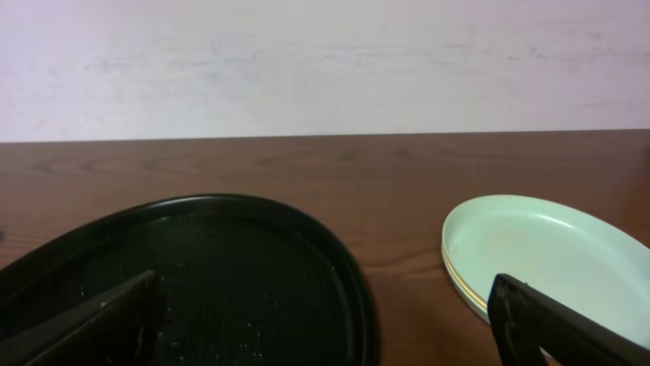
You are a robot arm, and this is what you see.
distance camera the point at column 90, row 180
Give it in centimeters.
55.7 cm

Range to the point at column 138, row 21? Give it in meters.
0.536 m

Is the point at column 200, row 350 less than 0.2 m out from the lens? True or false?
False

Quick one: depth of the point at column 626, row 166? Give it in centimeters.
48.5 cm

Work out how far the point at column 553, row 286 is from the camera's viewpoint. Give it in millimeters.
300 mm

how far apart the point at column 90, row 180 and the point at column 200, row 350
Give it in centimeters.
43.8 cm

